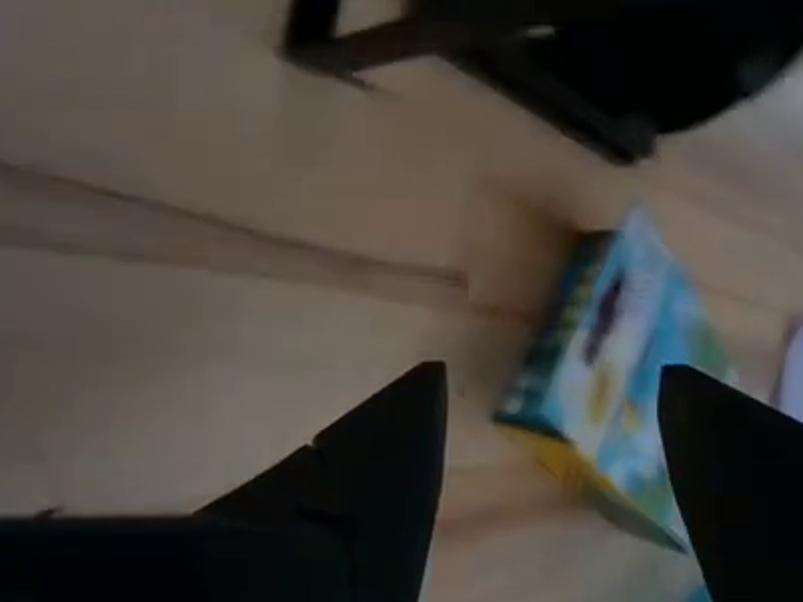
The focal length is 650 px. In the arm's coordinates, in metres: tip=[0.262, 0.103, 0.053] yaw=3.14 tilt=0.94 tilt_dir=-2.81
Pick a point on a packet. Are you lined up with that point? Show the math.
Packet: at (615, 363)
Going straight down, the gripper lands at: (342, 357)
Gap right in the image ≈ 0.070 m
Gap up in the image ≈ -0.009 m
Image right, in the arm's axes = (cos(yaw), sin(yaw)) = (cos(3.14), sin(3.14)) = (-1.000, 0.002)
Image up, in the arm's axes = (-sin(yaw), cos(yaw)) = (-0.002, -1.000)
Move = gap right × image right + gap up × image up = 0.070 × (-1.000, 0.002) + (-0.009) × (-0.002, -1.000) = (-0.070, 0.009) m
Target = tip + move = (0.262, 0.103) + (-0.070, 0.009) = (0.192, 0.112) m
Distance to move = √((-0.070)² + 0.009²) = 0.071 m
Lined up (within 0.02 m)? 0.071 ≥ 0.02, so no
